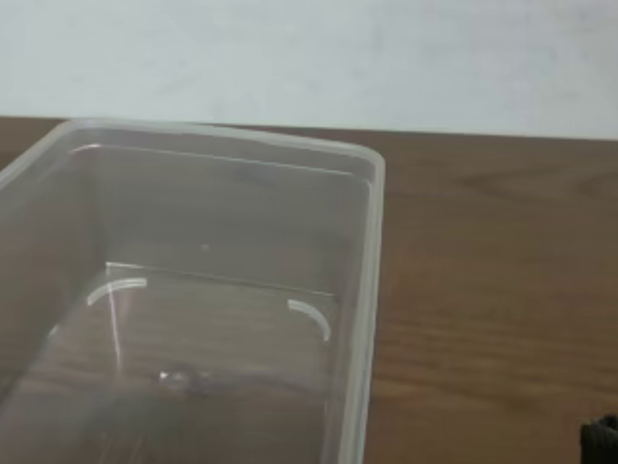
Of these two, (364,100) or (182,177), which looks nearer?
(182,177)

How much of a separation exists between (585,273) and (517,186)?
0.395 feet

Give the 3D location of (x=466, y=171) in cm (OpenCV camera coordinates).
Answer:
(13.6, -5.3, 55.6)

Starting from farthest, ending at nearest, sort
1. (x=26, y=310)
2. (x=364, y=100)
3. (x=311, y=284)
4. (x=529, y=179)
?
1. (x=364, y=100)
2. (x=529, y=179)
3. (x=311, y=284)
4. (x=26, y=310)

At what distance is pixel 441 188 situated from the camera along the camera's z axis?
0.529 meters

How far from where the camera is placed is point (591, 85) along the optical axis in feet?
1.947

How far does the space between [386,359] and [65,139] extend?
8.41 inches

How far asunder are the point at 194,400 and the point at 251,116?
1.143ft

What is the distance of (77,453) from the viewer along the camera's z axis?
289 mm

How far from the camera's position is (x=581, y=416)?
328mm

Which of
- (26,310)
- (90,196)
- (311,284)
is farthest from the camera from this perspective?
(311,284)

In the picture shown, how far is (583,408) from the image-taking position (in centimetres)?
33.2

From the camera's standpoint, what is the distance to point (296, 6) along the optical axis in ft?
1.803

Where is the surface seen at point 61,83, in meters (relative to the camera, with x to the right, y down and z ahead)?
(-0.236, -0.141, 0.591)

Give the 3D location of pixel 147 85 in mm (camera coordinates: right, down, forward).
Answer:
(-153, -139, 592)

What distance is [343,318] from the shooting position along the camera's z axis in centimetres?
37.3

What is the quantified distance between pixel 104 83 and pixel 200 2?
12.3 cm

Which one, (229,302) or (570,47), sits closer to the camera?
(229,302)

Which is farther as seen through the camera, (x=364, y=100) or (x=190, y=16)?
(x=364, y=100)

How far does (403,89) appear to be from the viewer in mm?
592

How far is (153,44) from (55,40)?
0.091 metres

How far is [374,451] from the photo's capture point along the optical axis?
302 mm

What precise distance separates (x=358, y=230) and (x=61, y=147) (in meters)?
0.170
